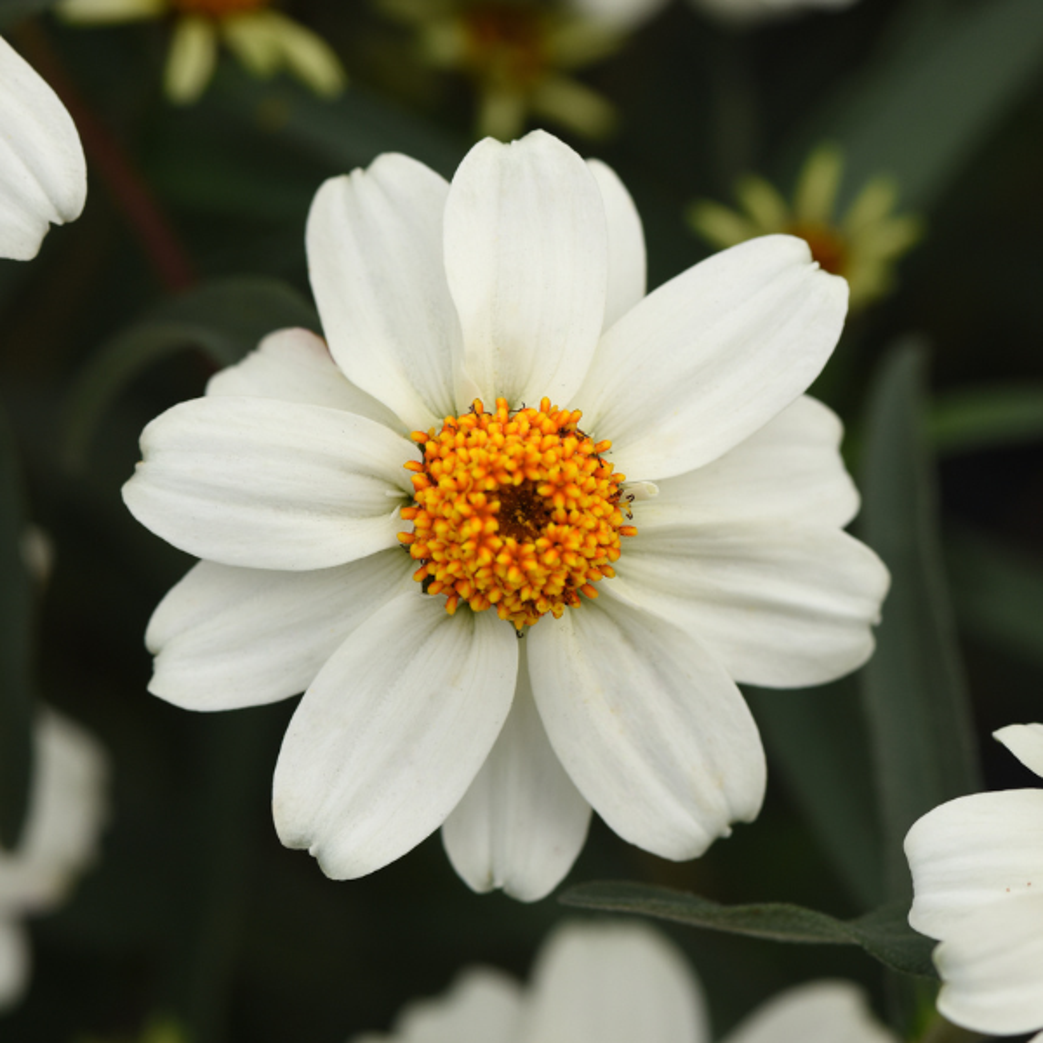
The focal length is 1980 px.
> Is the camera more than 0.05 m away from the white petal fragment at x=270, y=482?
yes
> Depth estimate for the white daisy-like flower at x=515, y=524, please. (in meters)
In camera coordinates, the white daisy-like flower at x=515, y=524 has a depth of 0.109 m.
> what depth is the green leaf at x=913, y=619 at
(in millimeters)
The depth of the green leaf at x=913, y=619 is 128 mm.
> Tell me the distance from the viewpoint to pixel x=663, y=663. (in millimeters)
The distance from the camera to pixel x=663, y=663 is 108 mm.
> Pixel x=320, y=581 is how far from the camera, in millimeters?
In camera coordinates, pixel x=320, y=581 has a depth of 108 mm.
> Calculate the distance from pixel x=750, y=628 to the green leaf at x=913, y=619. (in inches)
The green leaf at x=913, y=619 lies at a distance from pixel x=750, y=628 of about 0.8 in.
